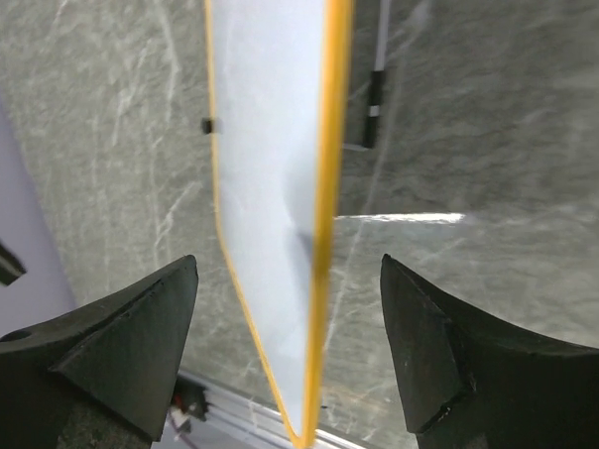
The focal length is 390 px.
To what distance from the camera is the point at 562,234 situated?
268mm

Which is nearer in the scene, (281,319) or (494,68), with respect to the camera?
(281,319)

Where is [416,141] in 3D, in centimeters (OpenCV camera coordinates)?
(9.1, -6.5, 30.2)

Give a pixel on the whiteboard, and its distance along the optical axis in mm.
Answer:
(263, 161), 202 mm

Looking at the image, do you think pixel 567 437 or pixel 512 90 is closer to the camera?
pixel 567 437

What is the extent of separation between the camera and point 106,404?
8.3 cm

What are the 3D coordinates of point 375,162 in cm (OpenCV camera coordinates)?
(6.4, -5.3, 32.7)

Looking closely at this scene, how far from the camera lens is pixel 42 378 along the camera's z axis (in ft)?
0.205

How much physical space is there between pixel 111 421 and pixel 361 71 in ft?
0.950

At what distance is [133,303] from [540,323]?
0.307 meters

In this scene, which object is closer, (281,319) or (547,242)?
(281,319)

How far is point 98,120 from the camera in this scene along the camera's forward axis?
20.91 inches

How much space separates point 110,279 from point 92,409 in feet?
2.181

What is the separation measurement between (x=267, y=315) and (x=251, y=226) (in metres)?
0.057

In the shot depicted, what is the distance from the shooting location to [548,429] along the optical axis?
0.053m

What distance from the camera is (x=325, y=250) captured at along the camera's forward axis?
0.455 ft

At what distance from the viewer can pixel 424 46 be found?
0.274m

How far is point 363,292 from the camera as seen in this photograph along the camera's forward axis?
381 millimetres
